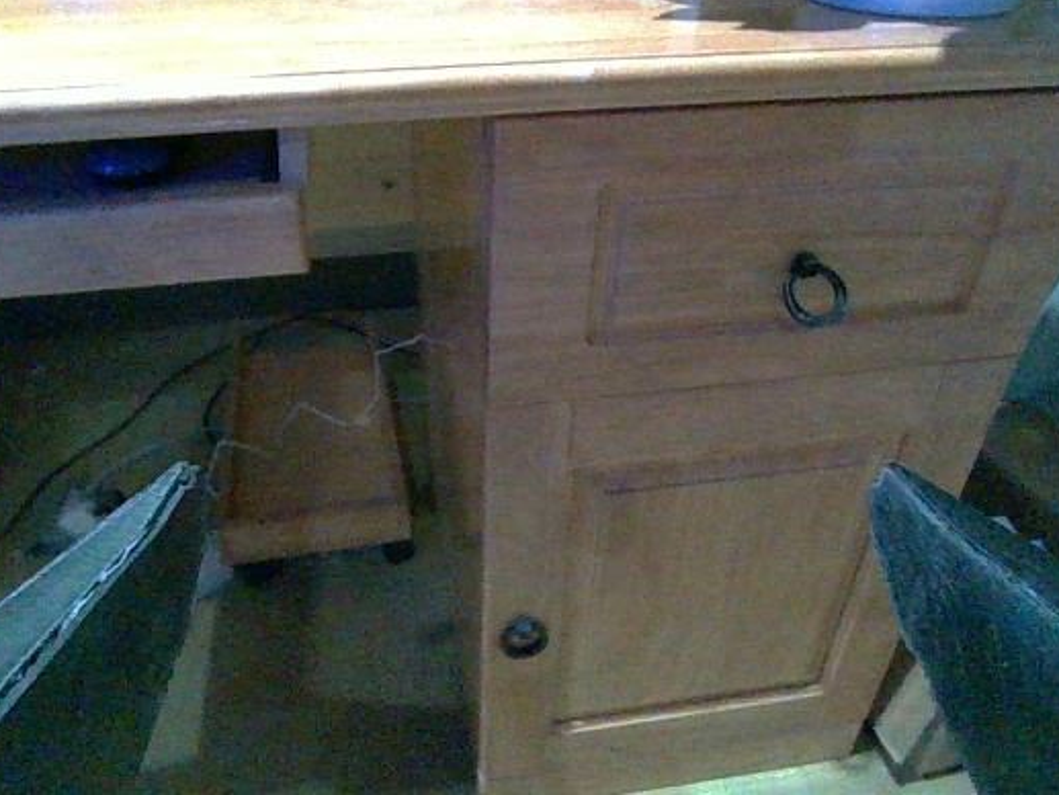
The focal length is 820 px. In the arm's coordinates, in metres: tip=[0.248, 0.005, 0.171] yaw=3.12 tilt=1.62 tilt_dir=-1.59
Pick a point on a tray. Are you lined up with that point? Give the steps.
Tray: pixel (54, 244)
Going straight down, the gripper lands at: (525, 712)
Offset right in the image ≈ -0.222 m
Offset up in the image ≈ 0.306 m
Image right, in the arm's axes = (cos(yaw), sin(yaw)) = (cos(3.12), sin(3.12)) = (-1.000, 0.022)
Image up, in the arm's axes = (-sin(yaw), cos(yaw)) = (-0.022, -1.000)
Move = offset right * image right + offset up * image up = -0.222 * (-1.000, 0.022) + 0.306 * (-0.022, -1.000) = (0.215, -0.311) m
Target = tip + move = (0.248, 0.005) + (0.215, -0.311) = (0.463, -0.306) m
Length of the move = sqrt(0.215^2 + (-0.311)^2) = 0.378 m
Lined up (within 0.02 m)? 0.378 >= 0.02, so no
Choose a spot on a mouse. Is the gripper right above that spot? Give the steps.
Mouse: pixel (123, 162)
Going straight down, the gripper lands at: (525, 712)
Offset right in the image ≈ -0.188 m
Offset up in the image ≈ 0.332 m
Image right, in the arm's axes = (cos(yaw), sin(yaw)) = (cos(3.12), sin(3.12)) = (-1.000, 0.022)
Image up, in the arm's axes = (-sin(yaw), cos(yaw)) = (-0.022, -1.000)
Move = offset right * image right + offset up * image up = -0.188 * (-1.000, 0.022) + 0.332 * (-0.022, -1.000) = (0.181, -0.336) m
Target = tip + move = (0.248, 0.005) + (0.181, -0.336) = (0.429, -0.331) m
Length of the move = sqrt(0.181^2 + (-0.336)^2) = 0.382 m
Lined up (within 0.02 m)? 0.382 >= 0.02, so no
